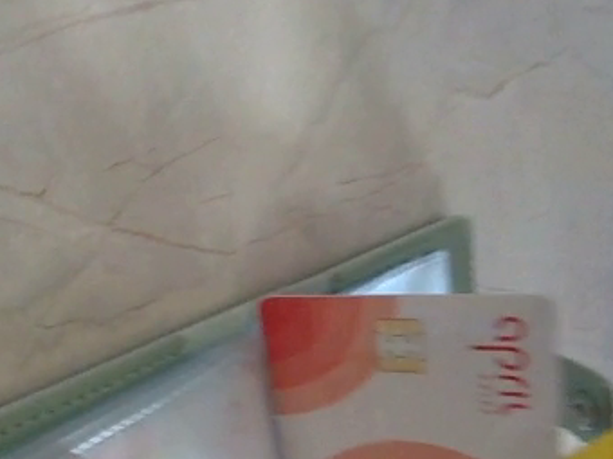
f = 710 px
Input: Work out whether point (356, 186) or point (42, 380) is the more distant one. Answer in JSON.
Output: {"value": "point (356, 186)"}
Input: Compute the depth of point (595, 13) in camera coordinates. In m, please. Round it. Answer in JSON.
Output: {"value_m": 0.26}
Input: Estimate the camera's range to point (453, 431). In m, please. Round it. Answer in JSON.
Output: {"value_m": 0.14}
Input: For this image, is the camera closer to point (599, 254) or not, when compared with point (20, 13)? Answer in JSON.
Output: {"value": false}
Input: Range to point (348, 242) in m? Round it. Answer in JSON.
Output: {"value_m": 0.17}
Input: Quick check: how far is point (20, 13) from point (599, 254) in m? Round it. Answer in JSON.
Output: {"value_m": 0.24}
